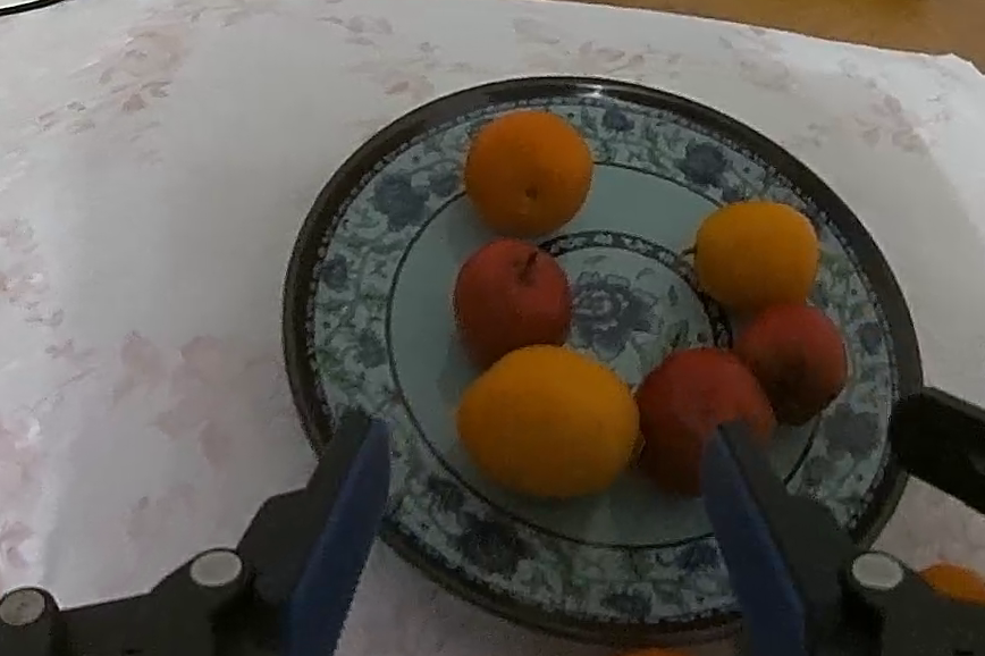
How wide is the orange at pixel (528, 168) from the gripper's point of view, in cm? 3.6 cm
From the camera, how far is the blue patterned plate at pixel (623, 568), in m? 0.145 m
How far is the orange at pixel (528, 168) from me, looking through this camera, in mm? 183 mm
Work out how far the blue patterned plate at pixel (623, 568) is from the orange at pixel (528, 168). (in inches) 4.1 in
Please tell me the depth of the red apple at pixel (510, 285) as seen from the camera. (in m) 0.159 m
